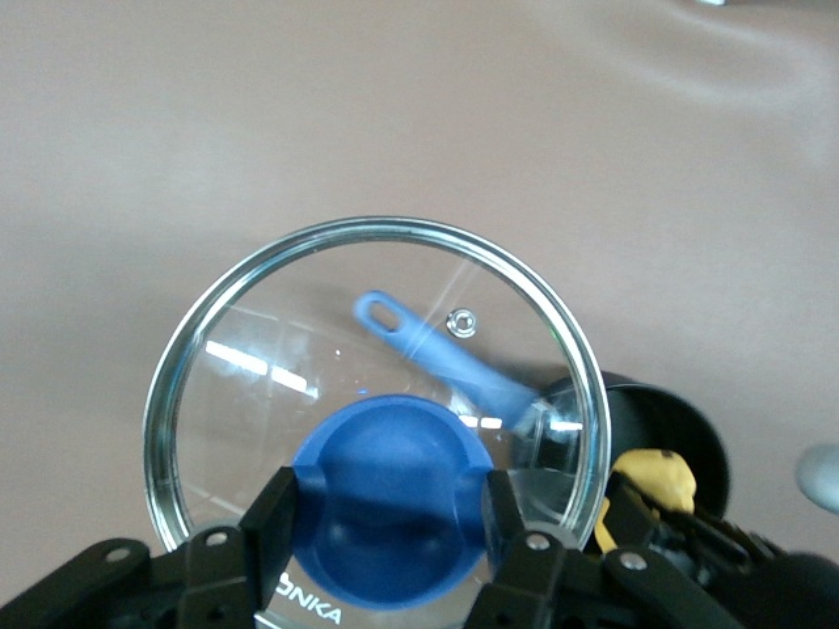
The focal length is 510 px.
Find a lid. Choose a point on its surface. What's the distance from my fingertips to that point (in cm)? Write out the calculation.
Where the fingertips would meet: pixel (391, 512), depth ≈ 16.4 cm
Lid: pixel (380, 354), depth ≈ 46.9 cm
Forward = object depth - fingertip depth = 46.9 - 16.4 = 30.5 cm
Right of the fingertips ≈ -2.9 cm
Down from the fingertips ≈ -3.1 cm
Total distance = √(forward² + right² + down²) = √(30.5² + (-2.9)² + (-3.1)²) = 30.8 cm
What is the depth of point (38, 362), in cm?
48.0
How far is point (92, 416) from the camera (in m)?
0.484
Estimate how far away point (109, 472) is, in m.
0.488
